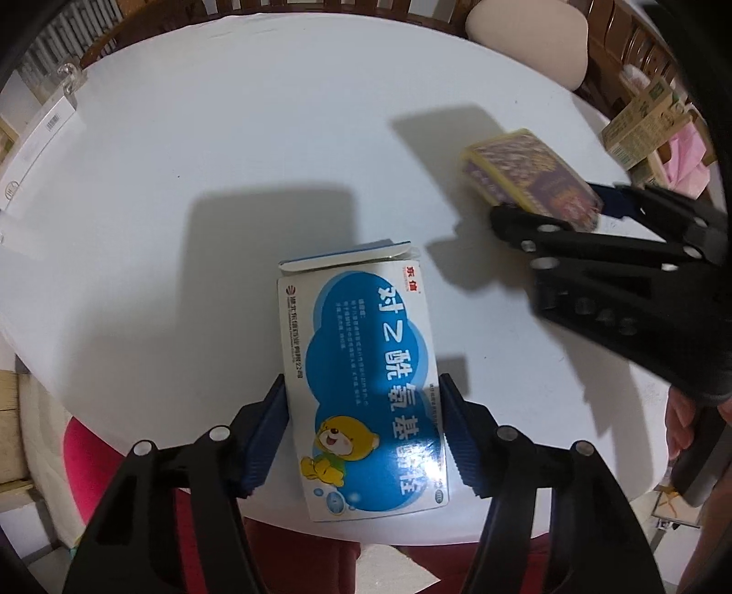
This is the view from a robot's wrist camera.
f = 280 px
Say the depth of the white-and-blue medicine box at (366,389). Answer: ~0.102 m
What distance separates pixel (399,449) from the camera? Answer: ~0.098 m
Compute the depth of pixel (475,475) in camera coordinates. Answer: ~0.068 m
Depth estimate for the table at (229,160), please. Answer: ~0.144 m
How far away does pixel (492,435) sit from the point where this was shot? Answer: ~0.074 m
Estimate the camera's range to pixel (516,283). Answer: ~0.146 m
